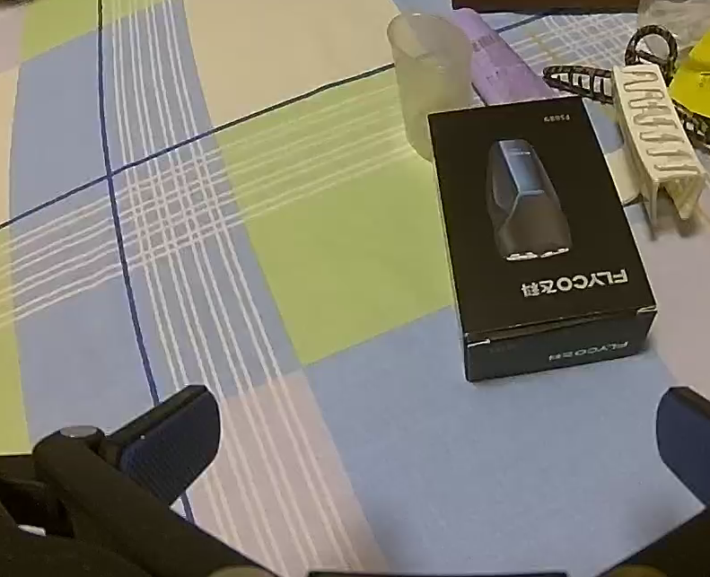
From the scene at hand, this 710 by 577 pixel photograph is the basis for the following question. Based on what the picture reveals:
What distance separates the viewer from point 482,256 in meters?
0.273

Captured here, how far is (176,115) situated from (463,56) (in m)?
0.202

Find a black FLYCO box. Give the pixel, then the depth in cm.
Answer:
(542,234), 27.4 cm

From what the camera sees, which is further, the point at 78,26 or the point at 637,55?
the point at 78,26

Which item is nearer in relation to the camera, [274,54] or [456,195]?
[456,195]

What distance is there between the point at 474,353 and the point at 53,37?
0.449 meters

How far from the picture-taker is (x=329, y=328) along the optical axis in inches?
12.60

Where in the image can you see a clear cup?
(425, 64)

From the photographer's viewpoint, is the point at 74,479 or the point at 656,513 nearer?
the point at 74,479

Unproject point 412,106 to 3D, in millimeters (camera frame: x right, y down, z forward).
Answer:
(29, -95, 340)

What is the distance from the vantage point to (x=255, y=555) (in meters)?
0.267

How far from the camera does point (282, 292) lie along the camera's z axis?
336 millimetres

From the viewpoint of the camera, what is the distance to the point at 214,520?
0.913 feet

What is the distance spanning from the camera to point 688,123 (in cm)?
33.6

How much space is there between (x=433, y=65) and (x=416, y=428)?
171 mm

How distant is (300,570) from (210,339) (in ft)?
0.402

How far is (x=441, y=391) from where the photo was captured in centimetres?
29.4

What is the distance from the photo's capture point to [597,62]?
1.286 feet

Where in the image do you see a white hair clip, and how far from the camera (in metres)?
(659, 140), 0.295 metres

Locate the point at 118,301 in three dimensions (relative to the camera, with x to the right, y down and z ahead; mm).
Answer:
(-129, 9, 349)
